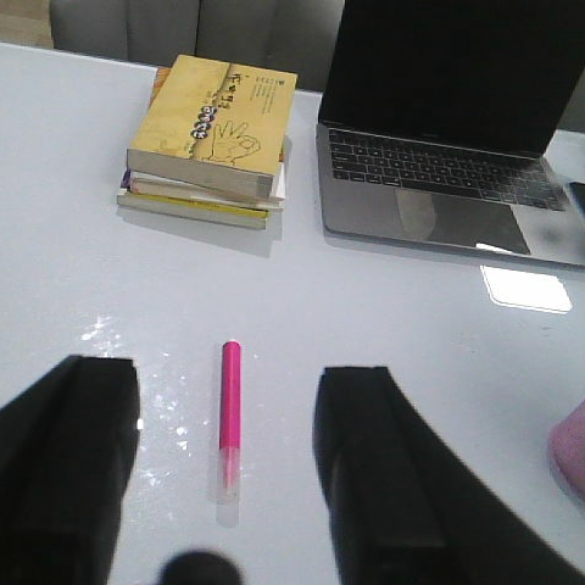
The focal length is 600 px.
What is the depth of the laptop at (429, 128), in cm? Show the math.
True size ≈ 29.8 cm
Endpoints: (317, 125), (552, 133)
Size in pixels = √((552 - 317)² + (133 - 125)²) = 235 px
Distance = focal length · true size / size in pixels = 600 · 29.8 / 235 = 76.1 cm
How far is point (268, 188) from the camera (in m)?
0.578
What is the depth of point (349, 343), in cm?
52.1
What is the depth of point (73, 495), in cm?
8.1
